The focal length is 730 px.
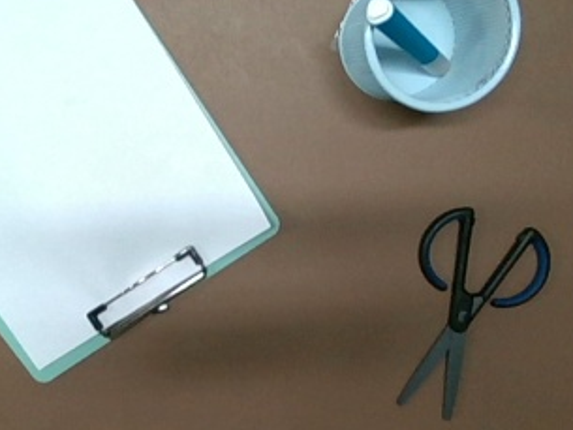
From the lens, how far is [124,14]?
50.3cm

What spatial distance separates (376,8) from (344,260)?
0.200 metres

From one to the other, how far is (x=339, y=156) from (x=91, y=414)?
0.272 meters

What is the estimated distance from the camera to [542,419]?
0.580 meters

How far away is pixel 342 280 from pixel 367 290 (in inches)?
0.79

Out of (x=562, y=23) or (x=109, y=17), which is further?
(x=562, y=23)

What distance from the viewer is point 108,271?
1.731 ft

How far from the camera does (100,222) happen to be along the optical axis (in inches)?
20.56

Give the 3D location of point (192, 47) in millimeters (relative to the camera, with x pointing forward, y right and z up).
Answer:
(513, -67, 117)

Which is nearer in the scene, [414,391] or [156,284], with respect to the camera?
[156,284]

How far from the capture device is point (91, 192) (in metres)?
0.518

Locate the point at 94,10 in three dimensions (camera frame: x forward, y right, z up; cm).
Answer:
(50.1, -13.3, 14.2)

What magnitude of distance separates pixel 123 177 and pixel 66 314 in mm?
112

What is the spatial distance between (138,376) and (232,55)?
0.817 feet

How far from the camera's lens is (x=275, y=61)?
52.0 centimetres

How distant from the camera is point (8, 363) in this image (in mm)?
533

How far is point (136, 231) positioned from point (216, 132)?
9.3cm

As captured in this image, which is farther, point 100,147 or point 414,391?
point 414,391

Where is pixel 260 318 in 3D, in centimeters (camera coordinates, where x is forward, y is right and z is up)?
(54.7, -2.1, -7.8)

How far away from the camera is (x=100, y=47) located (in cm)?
50.5

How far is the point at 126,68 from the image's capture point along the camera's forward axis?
0.508 metres
